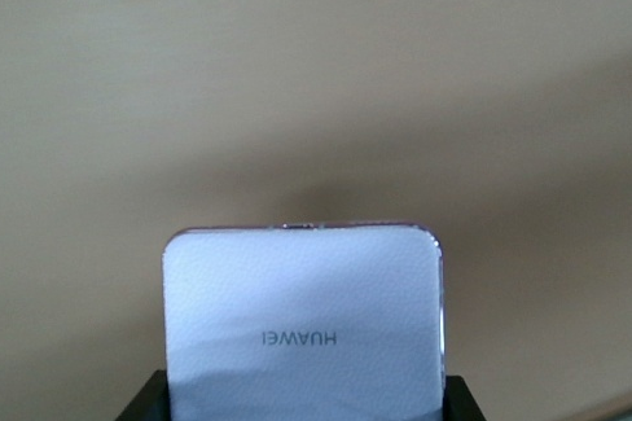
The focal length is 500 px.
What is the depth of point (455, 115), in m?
0.308
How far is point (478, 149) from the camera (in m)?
0.315
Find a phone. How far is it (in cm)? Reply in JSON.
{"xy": [306, 327], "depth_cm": 12.8}
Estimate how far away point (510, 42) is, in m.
0.305
